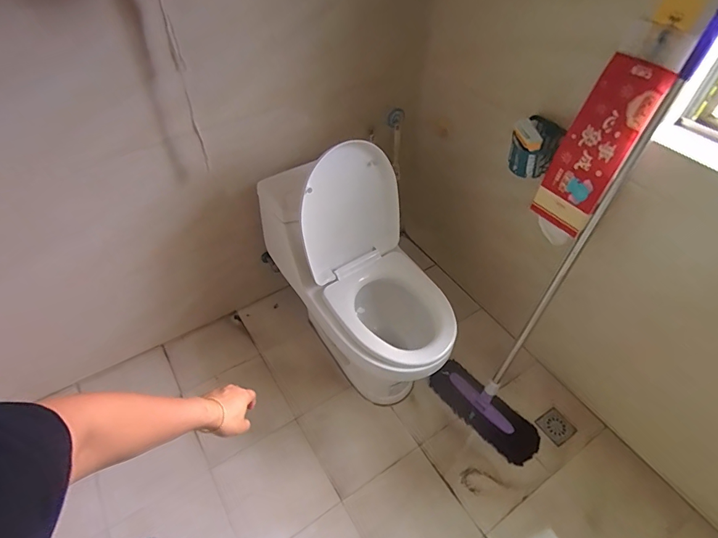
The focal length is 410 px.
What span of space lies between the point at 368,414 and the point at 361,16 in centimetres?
128.0

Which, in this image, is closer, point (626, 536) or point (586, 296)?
point (626, 536)

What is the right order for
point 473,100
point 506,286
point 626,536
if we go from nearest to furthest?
1. point 626,536
2. point 473,100
3. point 506,286

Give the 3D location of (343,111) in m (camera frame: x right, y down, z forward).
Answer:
(-0.053, -0.528, 1.367)

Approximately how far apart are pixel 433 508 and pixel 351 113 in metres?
1.308

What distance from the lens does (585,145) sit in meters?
1.029

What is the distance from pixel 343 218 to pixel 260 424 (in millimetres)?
792

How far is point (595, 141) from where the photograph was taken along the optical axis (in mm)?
1007

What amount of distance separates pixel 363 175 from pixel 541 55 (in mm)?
829

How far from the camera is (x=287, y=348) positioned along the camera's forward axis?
1.632 metres

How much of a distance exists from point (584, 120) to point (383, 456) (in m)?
1.156

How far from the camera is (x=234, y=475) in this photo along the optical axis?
4.307ft

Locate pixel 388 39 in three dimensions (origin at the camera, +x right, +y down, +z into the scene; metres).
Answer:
(0.094, -0.719, 1.275)

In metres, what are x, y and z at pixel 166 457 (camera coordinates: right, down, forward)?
(-0.627, 0.613, 1.321)

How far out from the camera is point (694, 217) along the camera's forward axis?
124.0 cm

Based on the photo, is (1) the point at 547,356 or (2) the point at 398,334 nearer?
(2) the point at 398,334

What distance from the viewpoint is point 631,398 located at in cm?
142.9

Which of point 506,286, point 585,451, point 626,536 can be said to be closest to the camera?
point 626,536

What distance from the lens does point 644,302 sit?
139.6cm

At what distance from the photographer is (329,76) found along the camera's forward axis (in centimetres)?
127.5

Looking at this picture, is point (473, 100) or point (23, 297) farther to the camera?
point (473, 100)

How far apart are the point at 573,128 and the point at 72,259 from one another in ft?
4.985

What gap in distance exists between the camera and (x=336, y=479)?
1.300 m
